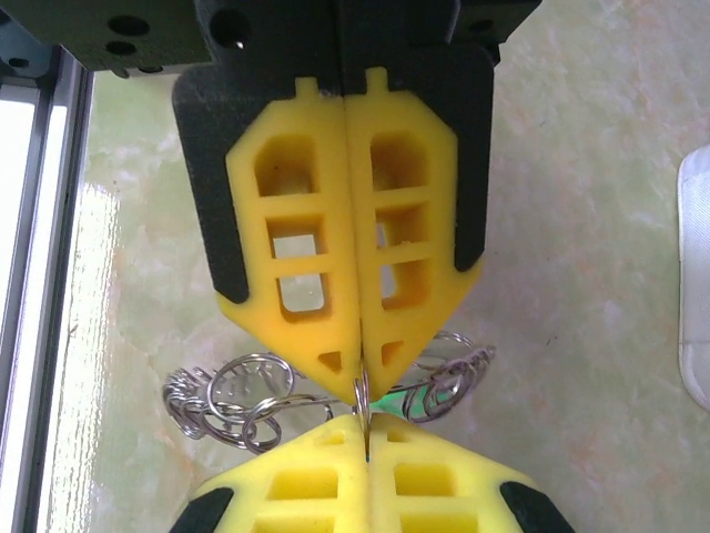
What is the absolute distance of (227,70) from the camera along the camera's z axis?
66 mm

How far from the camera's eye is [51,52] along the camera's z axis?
284mm

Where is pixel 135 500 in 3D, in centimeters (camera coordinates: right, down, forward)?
(-12.6, 13.2, 24.2)

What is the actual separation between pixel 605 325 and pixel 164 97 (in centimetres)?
37.9

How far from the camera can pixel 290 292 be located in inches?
11.47

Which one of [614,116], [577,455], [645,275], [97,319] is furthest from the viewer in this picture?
[614,116]

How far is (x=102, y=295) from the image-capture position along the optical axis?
10.29 inches

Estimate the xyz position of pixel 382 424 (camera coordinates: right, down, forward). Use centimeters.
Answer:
(0.5, 3.1, 8.5)

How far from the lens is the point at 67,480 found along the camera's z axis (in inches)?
9.29

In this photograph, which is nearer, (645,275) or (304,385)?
(304,385)

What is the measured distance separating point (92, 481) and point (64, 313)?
9.7cm

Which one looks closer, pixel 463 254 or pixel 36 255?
pixel 463 254

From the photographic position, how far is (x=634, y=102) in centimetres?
42.0

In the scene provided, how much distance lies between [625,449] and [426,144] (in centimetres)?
35.7

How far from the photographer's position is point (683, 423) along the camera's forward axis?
1.139ft

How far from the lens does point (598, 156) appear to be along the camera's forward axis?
391mm

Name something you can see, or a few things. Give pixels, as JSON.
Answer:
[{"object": "white square case", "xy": [697, 278]}]
